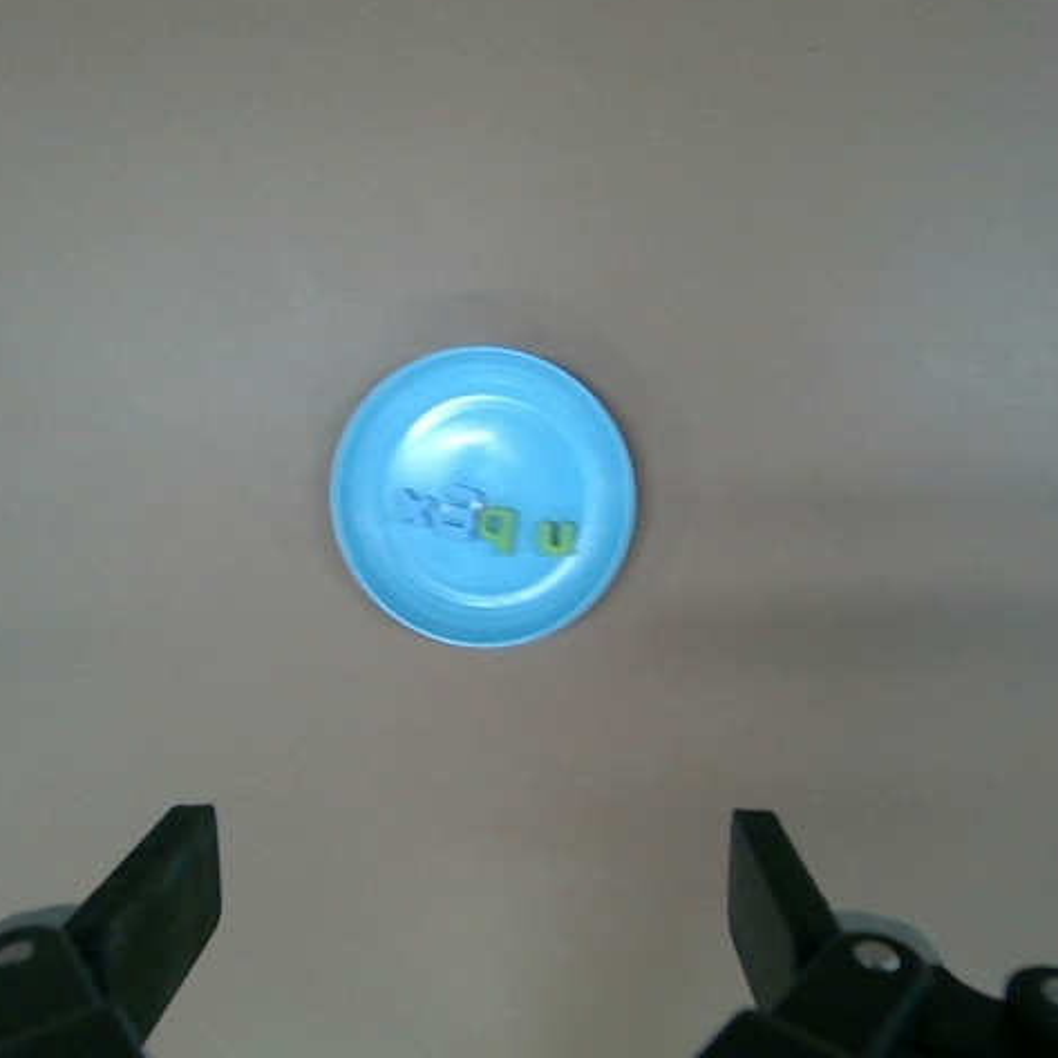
Teleop here, how wide is the blue plate so I can set the jaws in cm? Format: JSON
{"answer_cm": 20.0}
Depth reading at the small green letter at (493, 522) in cm? Format: JSON
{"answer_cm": 59.4}
